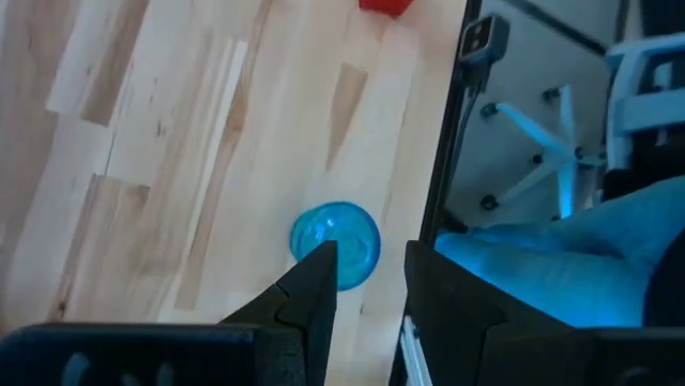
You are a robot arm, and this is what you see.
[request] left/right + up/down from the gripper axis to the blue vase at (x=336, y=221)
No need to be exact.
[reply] The in-plane displacement from the gripper axis to the blue vase at (x=336, y=221) amounts to 0.02 m to the left and 0.05 m down.
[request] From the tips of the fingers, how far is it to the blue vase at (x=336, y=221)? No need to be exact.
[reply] The separation between the fingertips and the blue vase at (x=336, y=221) measures 0.16 m.
